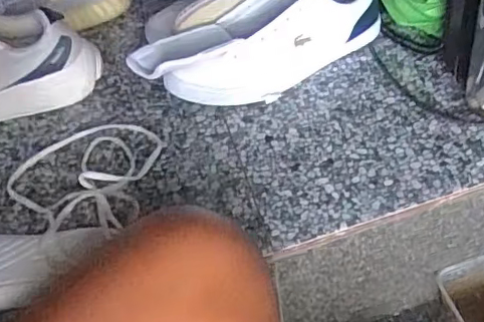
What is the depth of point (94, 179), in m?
0.57
